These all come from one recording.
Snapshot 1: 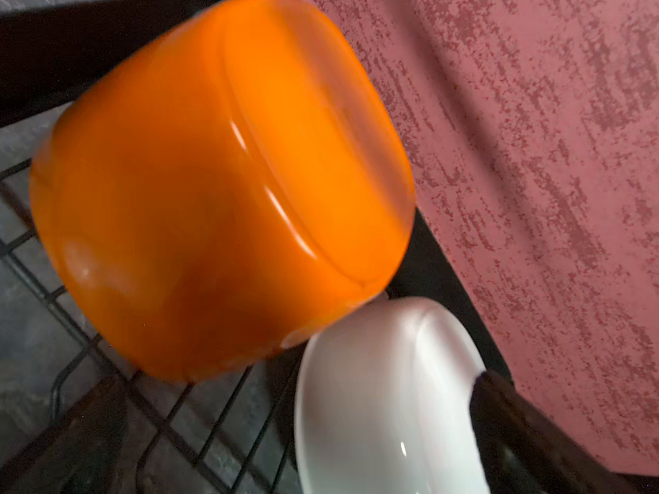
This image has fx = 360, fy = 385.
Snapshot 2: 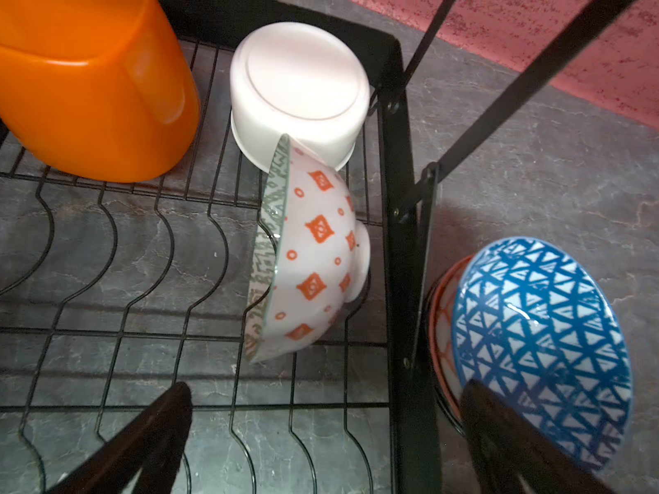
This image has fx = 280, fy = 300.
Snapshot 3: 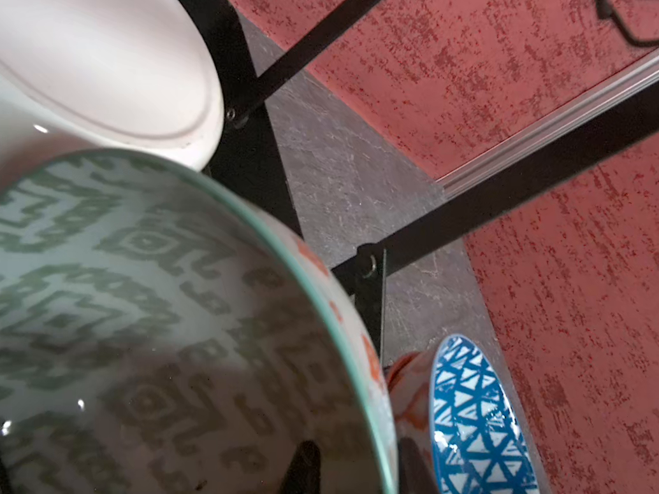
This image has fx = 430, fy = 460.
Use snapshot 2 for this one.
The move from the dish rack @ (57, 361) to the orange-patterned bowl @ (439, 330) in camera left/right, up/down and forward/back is 9 inches right, 1 inch up and 1 inch back.
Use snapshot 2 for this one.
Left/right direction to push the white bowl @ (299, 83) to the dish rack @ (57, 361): left.
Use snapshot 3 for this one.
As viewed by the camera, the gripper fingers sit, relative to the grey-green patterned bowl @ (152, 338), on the right.
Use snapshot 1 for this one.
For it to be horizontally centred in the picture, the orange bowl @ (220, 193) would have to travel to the right.
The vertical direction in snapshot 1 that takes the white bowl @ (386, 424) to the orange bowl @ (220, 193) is up.
